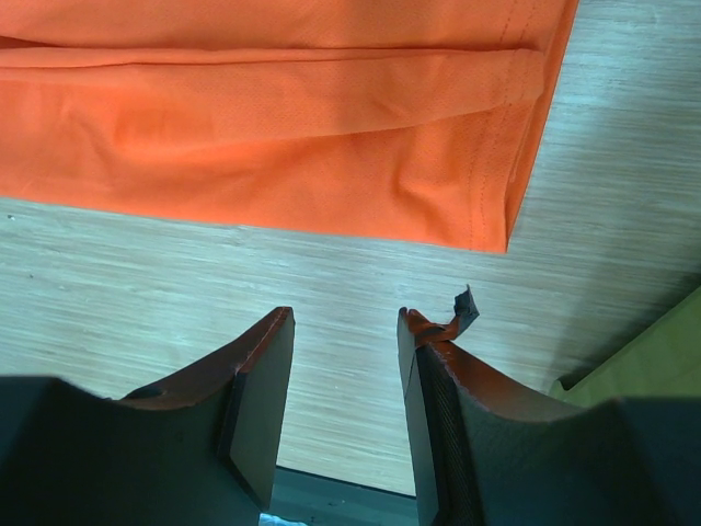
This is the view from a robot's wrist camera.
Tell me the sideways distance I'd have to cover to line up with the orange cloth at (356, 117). Right by 0.4 centimetres.
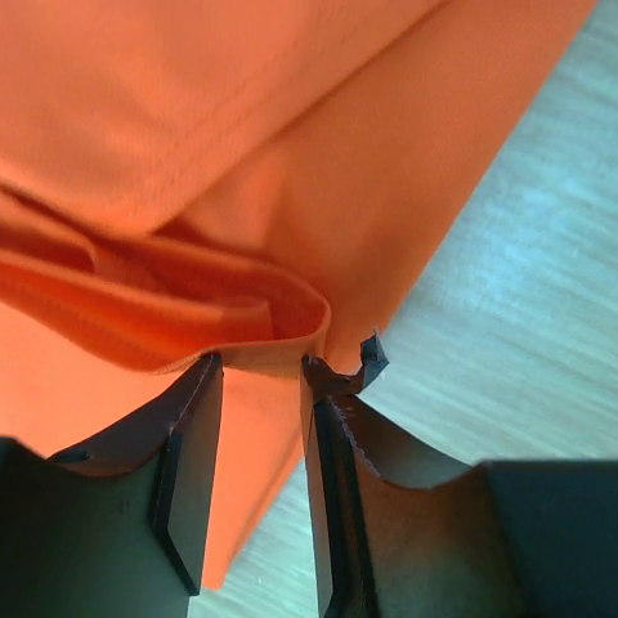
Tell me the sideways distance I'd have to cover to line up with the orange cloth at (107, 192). Left by 4.0 centimetres.
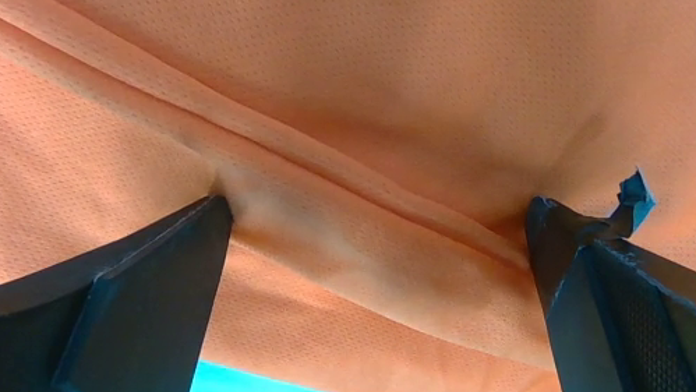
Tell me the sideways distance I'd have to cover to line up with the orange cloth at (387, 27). Right by 0.3 centimetres.
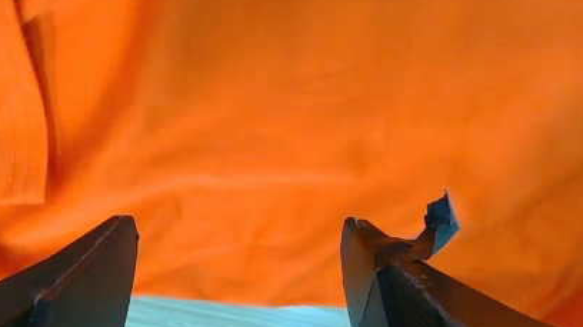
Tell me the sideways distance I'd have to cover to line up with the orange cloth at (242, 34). Right by 0.1 centimetres.
